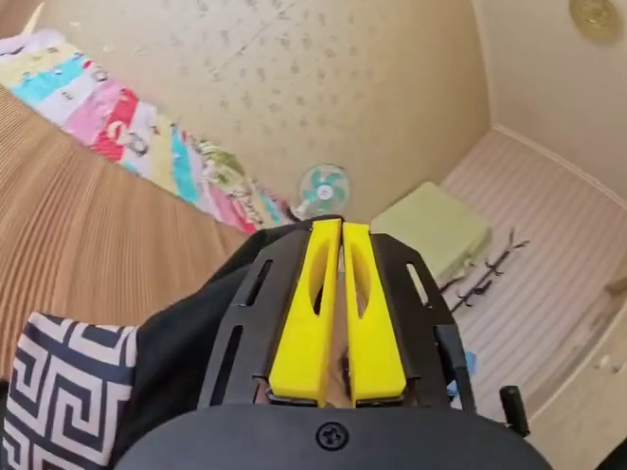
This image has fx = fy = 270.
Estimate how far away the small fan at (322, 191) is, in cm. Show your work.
True size ≈ 35.4 cm
Edge pixels: (298, 191), (349, 191)
Size in the image = 349 - 298 = 51 px
Distance = focal length · true size / size in the image = 270 · 35.4 / 51 = 187.4 cm
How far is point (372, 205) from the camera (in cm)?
268.5
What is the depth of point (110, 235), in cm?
42.4
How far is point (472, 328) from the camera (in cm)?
239.5
